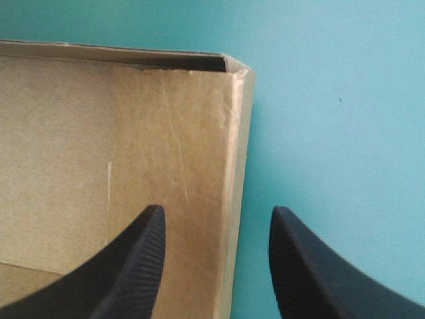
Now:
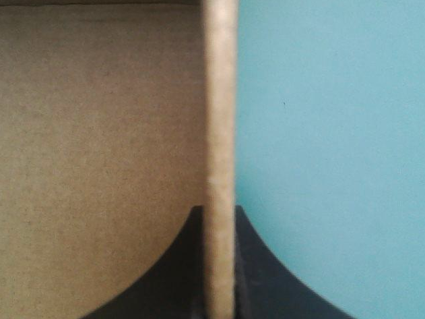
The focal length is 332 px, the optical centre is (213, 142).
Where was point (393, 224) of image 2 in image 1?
out of view
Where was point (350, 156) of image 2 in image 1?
out of view
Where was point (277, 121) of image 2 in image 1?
[324, 126]
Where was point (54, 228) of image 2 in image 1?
out of view
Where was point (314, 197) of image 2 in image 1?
[375, 245]
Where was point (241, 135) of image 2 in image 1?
[268, 146]
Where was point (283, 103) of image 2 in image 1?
[335, 98]
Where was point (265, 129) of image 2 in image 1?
[304, 139]
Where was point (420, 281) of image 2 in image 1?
out of view
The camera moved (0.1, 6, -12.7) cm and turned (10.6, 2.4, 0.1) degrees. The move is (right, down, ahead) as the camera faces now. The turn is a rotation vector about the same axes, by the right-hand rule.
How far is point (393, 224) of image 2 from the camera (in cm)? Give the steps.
Same point in image 1: out of view, so can't triangulate
Depth ≈ 34.3 cm
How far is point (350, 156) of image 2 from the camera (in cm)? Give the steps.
Same point in image 1: out of view, so can't triangulate
Depth ≈ 36.6 cm
